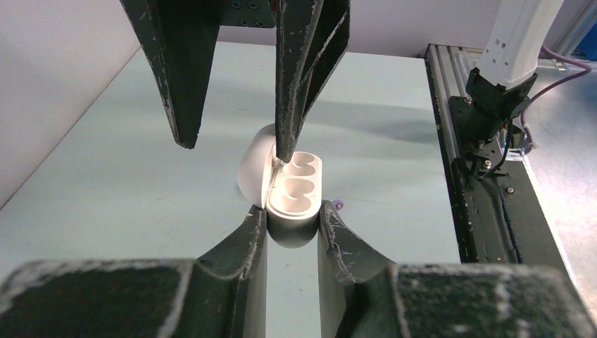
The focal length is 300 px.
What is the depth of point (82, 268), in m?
0.034
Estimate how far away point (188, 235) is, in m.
0.448
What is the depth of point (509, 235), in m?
0.448
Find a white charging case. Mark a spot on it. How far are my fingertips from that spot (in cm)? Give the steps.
Where the fingertips would meet: at (297, 208), depth ≈ 14.9 cm
White charging case: at (286, 193), depth ≈ 13.2 cm
Ahead = object depth − fingertip depth = 13.2 − 14.9 = -1.7 cm
Right of the fingertips ≈ -0.4 cm
Down from the fingertips ≈ -0.8 cm
Distance = √(ahead² + right² + down²) = √((-1.7)² + (-0.4)² + (-0.8)²) = 1.9 cm
